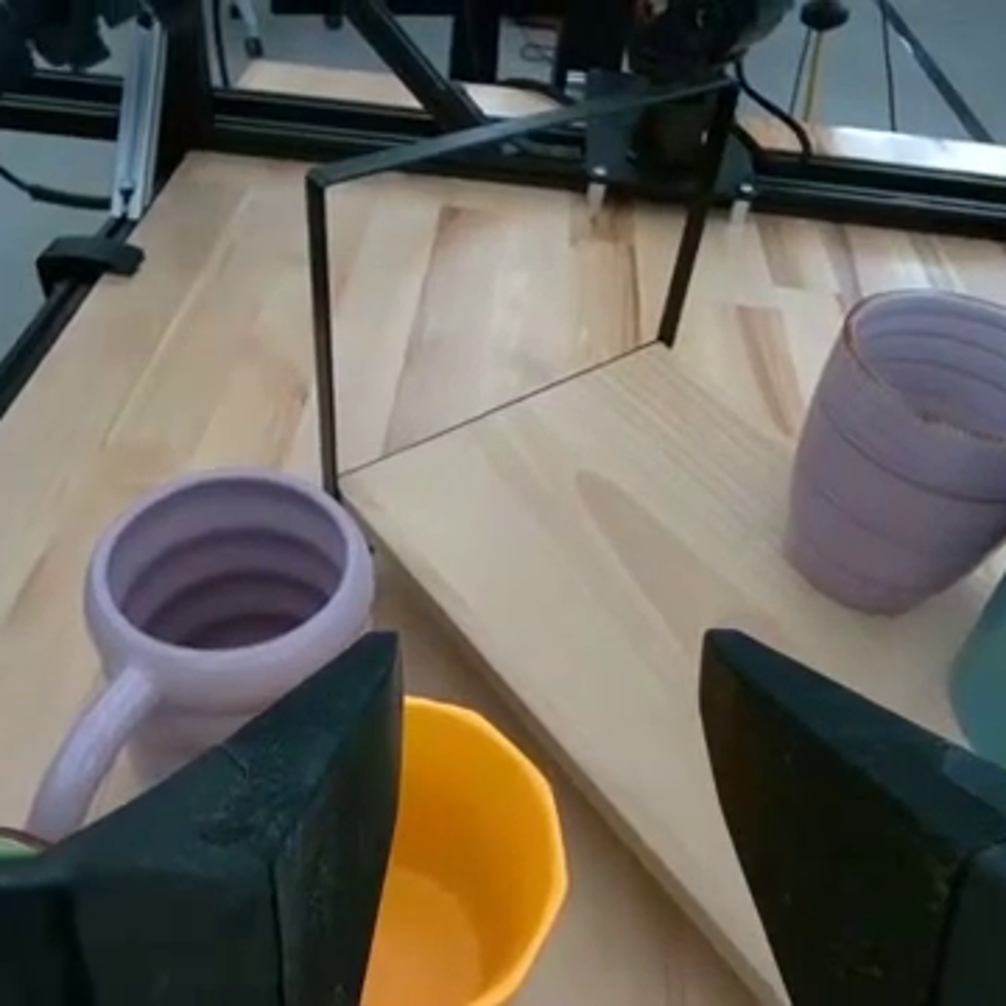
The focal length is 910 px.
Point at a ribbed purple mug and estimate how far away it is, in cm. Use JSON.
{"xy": [959, 395], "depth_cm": 34.7}
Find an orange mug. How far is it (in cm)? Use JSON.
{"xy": [473, 878], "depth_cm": 28.8}
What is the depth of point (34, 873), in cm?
3.4
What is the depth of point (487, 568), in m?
0.362
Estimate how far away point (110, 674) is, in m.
0.257
